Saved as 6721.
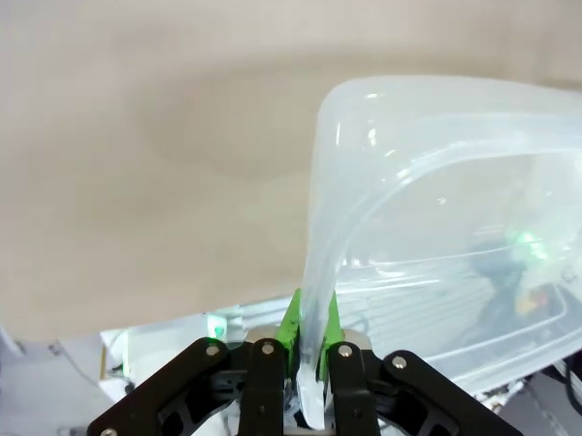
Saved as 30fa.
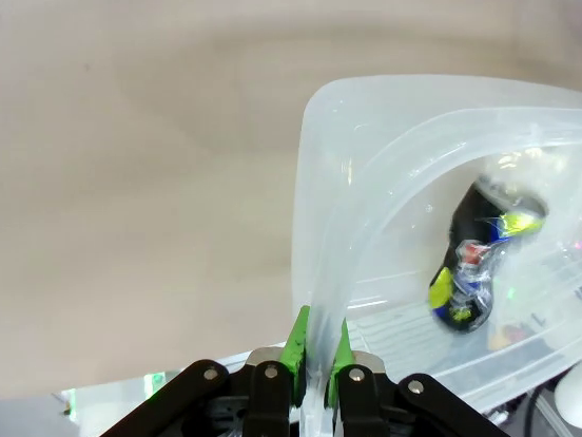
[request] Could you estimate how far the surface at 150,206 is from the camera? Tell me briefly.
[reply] Maybe 30.2 centimeters.
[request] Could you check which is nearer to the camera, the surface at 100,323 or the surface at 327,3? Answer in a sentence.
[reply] I'd say the surface at 327,3.
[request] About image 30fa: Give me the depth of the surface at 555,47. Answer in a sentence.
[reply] The depth is 33.4 centimeters.
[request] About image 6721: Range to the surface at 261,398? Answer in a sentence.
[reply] Its depth is about 8.6 centimeters.
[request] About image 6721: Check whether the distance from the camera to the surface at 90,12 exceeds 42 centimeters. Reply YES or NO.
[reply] NO
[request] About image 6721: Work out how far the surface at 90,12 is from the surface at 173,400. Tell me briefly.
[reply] Just about 25.4 centimeters.
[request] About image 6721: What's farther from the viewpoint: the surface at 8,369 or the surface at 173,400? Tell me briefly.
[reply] Looks like the surface at 8,369.
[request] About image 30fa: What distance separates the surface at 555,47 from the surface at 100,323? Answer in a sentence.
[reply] The distance is about 58.2 centimeters.
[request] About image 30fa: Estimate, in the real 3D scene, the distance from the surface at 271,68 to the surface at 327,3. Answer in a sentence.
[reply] I get 6.7 centimeters.
